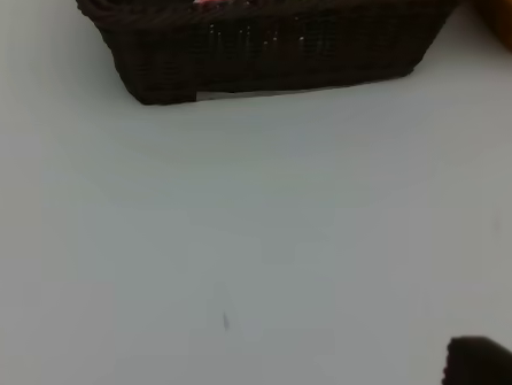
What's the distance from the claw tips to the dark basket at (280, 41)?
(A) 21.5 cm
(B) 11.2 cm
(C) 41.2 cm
C
